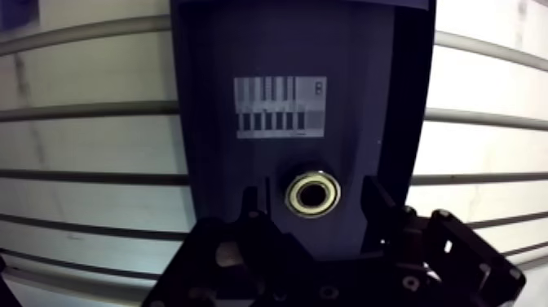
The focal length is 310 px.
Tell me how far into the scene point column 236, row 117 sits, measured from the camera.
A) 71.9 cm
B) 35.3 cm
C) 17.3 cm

C)

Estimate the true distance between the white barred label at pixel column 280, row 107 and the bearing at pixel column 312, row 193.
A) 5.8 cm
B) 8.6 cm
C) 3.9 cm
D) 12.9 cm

A)

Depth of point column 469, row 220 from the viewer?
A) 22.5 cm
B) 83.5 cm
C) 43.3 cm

A)

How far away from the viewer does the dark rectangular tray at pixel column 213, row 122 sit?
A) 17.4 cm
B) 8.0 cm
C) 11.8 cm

A)

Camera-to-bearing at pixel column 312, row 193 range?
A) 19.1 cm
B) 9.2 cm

A)

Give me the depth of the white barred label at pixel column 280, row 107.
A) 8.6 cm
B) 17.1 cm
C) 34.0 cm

B)

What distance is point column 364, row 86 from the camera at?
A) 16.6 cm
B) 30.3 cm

A)

